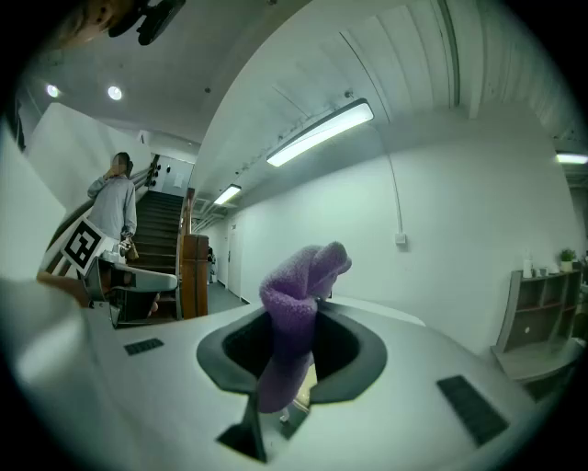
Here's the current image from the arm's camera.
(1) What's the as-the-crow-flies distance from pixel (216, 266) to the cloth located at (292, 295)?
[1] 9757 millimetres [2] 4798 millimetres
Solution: [2] 4798 millimetres
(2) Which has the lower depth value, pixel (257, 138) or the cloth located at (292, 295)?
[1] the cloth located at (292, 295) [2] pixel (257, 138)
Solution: [1] the cloth located at (292, 295)
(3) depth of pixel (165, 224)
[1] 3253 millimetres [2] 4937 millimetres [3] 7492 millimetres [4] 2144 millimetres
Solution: [4] 2144 millimetres
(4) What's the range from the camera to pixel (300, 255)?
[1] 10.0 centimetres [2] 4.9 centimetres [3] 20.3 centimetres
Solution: [1] 10.0 centimetres
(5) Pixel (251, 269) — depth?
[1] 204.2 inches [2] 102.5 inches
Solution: [2] 102.5 inches
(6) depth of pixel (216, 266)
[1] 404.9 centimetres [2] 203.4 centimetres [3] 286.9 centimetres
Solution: [1] 404.9 centimetres
